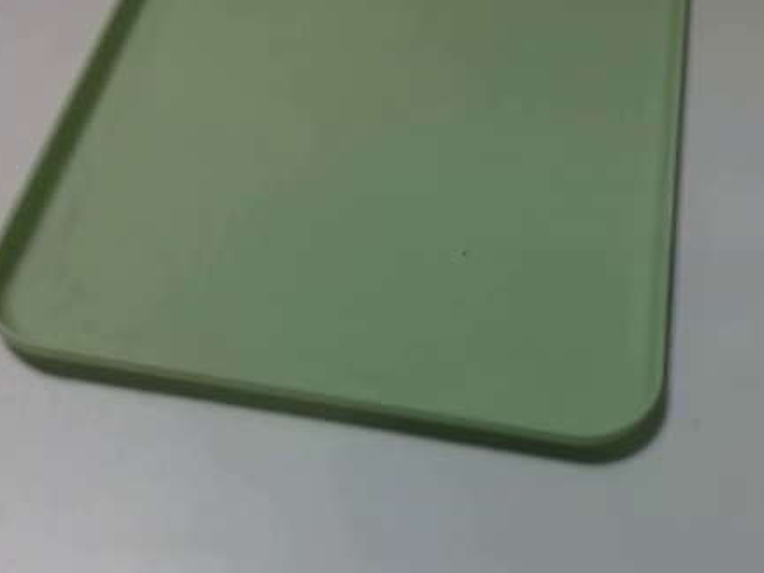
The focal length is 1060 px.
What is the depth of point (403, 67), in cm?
50.6
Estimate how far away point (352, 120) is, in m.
0.484
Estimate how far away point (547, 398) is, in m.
0.412
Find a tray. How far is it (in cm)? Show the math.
Position in the image: (373, 185)
Endpoints: (36, 168), (674, 208)
Apparent span = √((674 − 36)² + (208 − 168)²) = 639 px
True span ≈ 27.1 cm
Depth = focal length × true span ÷ apparent span = 1060 × 27.1 ÷ 639 = 45.0 cm
